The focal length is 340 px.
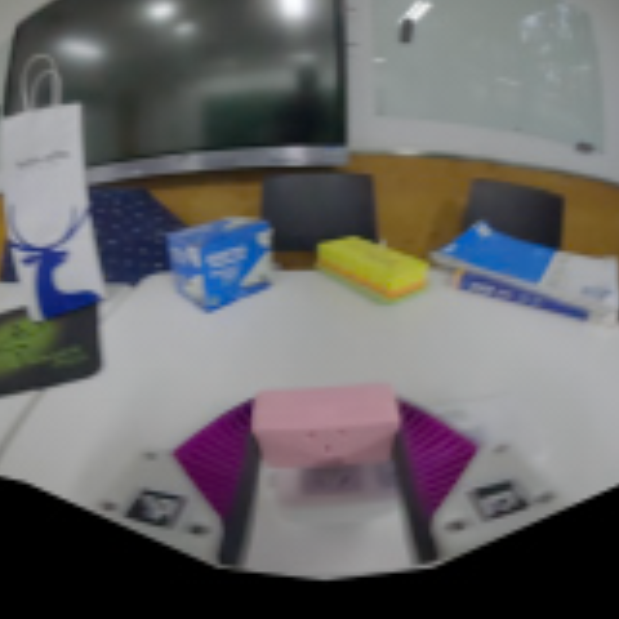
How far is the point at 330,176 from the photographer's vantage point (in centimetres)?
115.0

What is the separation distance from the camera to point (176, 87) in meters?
1.071

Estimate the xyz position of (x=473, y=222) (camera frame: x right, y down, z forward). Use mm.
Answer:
(648, -332, 1191)

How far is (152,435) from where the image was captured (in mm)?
232

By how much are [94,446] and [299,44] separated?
1.392 meters

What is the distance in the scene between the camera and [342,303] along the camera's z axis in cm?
42.5

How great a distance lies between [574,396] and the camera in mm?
235

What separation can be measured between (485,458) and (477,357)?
242 millimetres

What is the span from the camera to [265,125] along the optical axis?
3.855 feet

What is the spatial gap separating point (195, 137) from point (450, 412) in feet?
4.442

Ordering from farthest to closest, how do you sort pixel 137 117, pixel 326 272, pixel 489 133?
pixel 489 133 → pixel 137 117 → pixel 326 272

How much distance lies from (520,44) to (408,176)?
98.9 centimetres

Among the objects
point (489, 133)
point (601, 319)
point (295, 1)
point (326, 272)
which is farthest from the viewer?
point (489, 133)

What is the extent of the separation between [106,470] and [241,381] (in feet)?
0.486

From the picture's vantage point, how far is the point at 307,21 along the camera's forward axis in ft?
3.162

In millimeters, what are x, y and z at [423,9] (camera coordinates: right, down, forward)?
(499, -1320, 984)

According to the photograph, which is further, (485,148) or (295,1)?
(485,148)

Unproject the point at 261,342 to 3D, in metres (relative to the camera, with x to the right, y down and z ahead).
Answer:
(-0.051, 0.035, 0.352)

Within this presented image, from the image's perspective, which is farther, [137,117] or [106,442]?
[137,117]

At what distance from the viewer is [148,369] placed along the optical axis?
12.04 inches

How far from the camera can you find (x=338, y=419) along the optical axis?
0.447 feet

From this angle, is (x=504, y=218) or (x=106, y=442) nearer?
(x=106, y=442)

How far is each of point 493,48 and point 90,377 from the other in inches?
72.62
